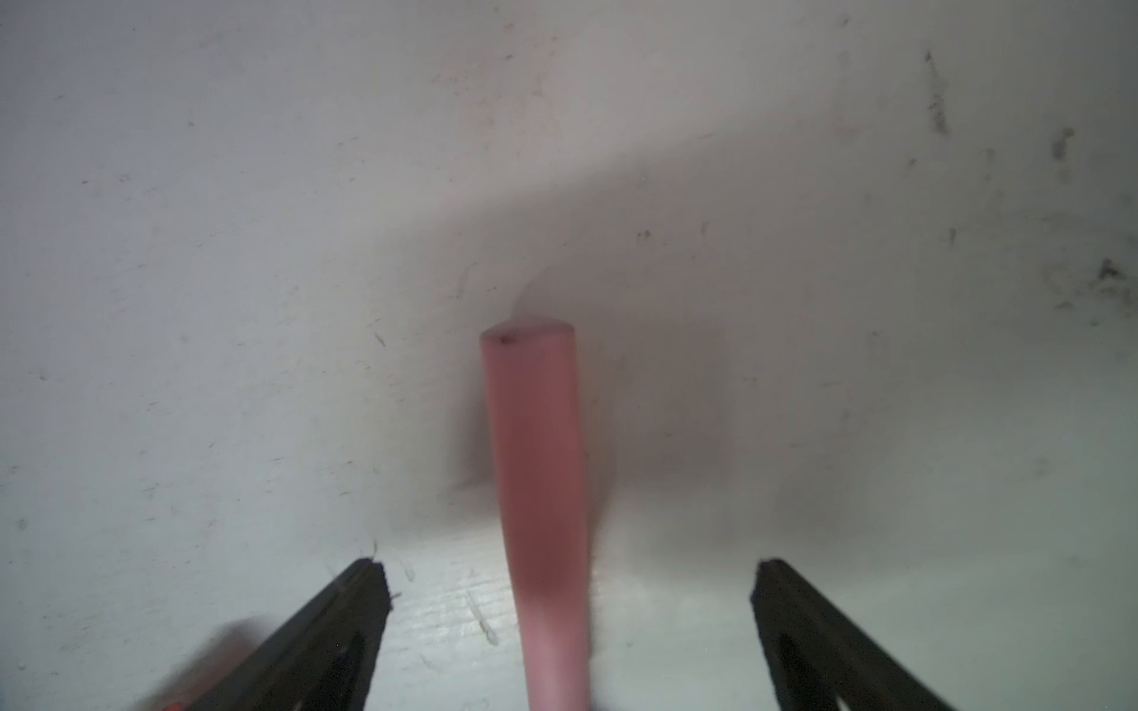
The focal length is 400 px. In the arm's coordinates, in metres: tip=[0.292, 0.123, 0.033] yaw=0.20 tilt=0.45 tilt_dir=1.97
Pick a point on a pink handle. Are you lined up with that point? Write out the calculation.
Pink handle: pixel (527, 346)
Going straight down, the gripper lands at: (576, 559)
Gap right in the image ≈ -0.011 m
Gap up in the image ≈ 0.052 m
Image right, in the arm's axes = (cos(yaw), sin(yaw)) = (cos(0.20), sin(0.20)) = (0.980, 0.199)
Image up, in the arm's axes = (-sin(yaw), cos(yaw)) = (-0.199, 0.980)
Move = gap right · image right + gap up · image up = -0.011 · (0.980, 0.199) + 0.052 · (-0.199, 0.980) = (-0.021, 0.049) m
Target = tip + move = (0.292, 0.123) + (-0.021, 0.049) = (0.271, 0.172) m
Length of the move = √((-0.021)² + 0.049²) = 0.053 m
Lined up (within 0.02 m)? 0.053 ≥ 0.02, so no
